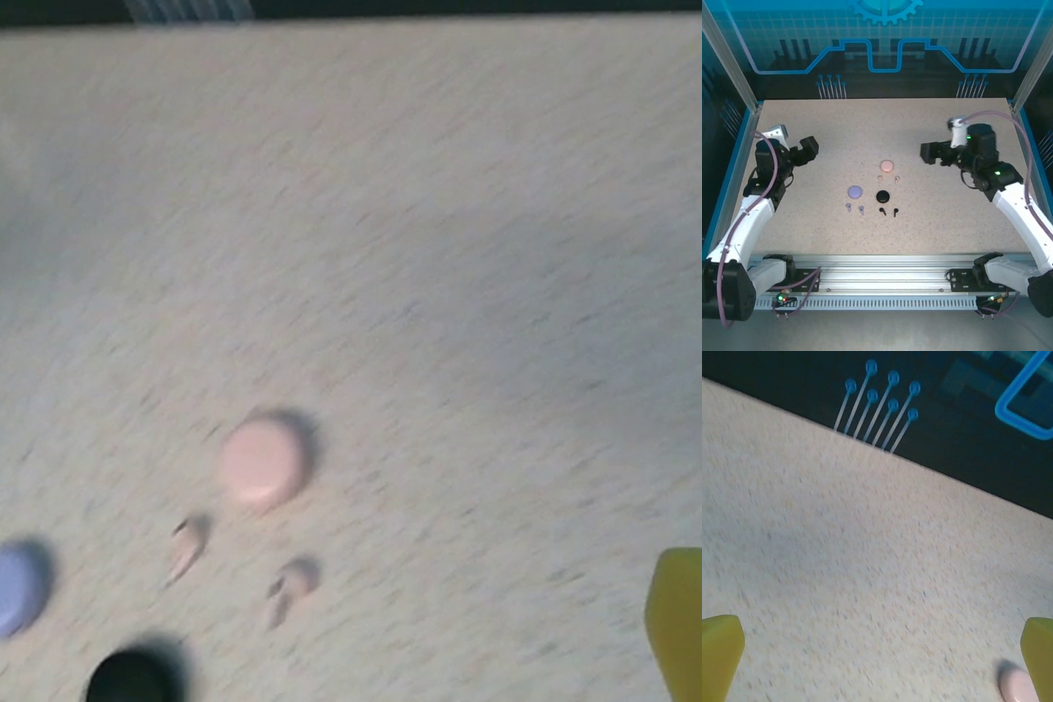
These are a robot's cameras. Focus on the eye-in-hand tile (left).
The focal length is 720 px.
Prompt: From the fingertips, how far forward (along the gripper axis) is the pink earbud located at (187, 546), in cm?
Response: ~21.6 cm

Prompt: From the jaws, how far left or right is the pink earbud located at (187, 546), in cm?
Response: left by 5.6 cm

